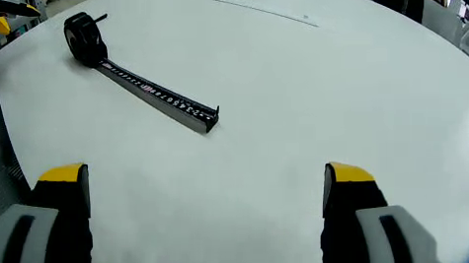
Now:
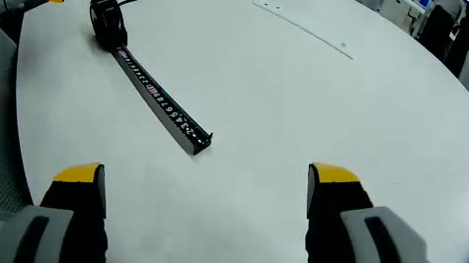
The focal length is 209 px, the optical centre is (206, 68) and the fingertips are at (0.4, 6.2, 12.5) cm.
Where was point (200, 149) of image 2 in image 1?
[211, 126]
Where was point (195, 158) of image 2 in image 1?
[208, 135]
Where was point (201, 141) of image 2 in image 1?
[210, 117]
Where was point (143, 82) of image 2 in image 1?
[136, 84]
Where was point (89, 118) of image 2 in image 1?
[89, 130]
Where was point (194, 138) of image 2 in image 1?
[202, 117]
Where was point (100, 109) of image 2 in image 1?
[98, 119]
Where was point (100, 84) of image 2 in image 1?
[89, 97]
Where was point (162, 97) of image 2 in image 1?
[159, 91]
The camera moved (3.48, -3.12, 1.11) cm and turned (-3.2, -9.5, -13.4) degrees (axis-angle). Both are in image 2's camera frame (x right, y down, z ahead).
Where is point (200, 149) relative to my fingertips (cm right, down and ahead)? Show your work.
In image 1: (211, 126)
Lens distortion: small
With the camera's turn undone = (211, 126) rotated by (3.2, 9.5, 13.4) degrees = (233, 118)
Parallax in x = 233 - 200 = 33 px
Pixels from centre = 233 - 206 = 27 px
Depth = (focal length · move right - pixels from centre · move ahead) / parallax = (209 · 3.48 - 27 · 1.11) / 33 = (727.32 - 29.97) / 33 = 697.35 / 33 = 21.1 cm
Right of the camera ≈ -0.7 cm
Down from the camera ≈ 8.7 cm
Offset = (right, down, depth) - fingertips = (-0.7, 8.7, 21.1) - (0.4, 6.2, 12.5) = (-1.1, 2.5, 8.6) cm
Between the fingers? no
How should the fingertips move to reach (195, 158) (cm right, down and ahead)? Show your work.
In image 1: (208, 135)
Lens distortion: small
With the camera's turn undone = (208, 135) rotated by (3.2, 9.5, 13.4) degrees = (228, 126)
Parallax in x = 228 - 195 = 33 px
Pixels from centre = 228 - 206 = 22 px
Depth = (focal length · move right - pixels from centre · move ahead) / parallax = (209 · 3.48 - 22 · 1.11) / 33 = (727.32 - 24.42) / 33 = 702.9 / 33 = 21.3 cm
Right of the camera ≈ -1.2 cm
Down from the camera ≈ 9.8 cm
Offset = (right, down, depth) - fingertips = (-1.2, 9.8, 21.3) - (0.4, 6.2, 12.5) = (-1.6, 3.6, 8.8) cm
Between the fingers? no
